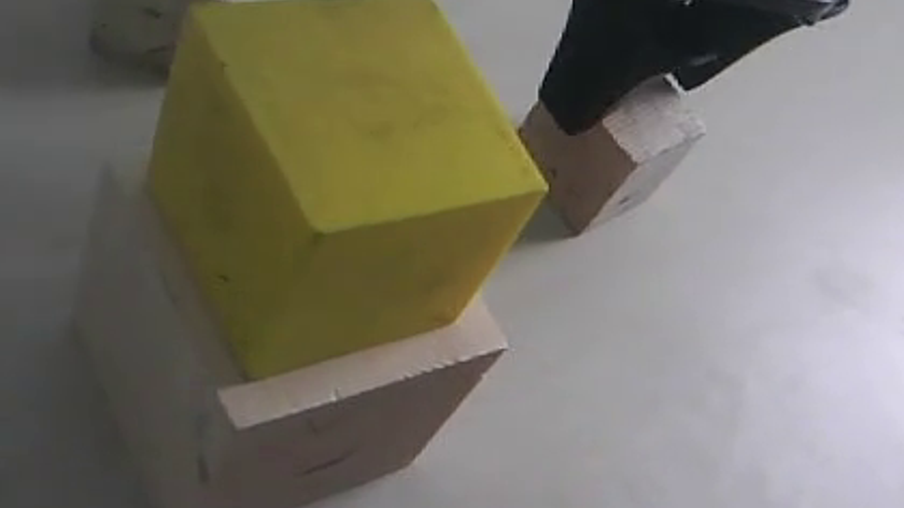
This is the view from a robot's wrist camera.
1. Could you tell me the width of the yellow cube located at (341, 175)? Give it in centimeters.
8.0 centimeters
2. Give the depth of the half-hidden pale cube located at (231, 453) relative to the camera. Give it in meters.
0.250 meters
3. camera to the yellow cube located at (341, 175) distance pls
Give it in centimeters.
21.2 centimeters
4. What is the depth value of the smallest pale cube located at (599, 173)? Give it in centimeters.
41.8 centimeters
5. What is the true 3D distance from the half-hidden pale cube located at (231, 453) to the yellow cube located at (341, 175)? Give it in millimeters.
78 millimeters
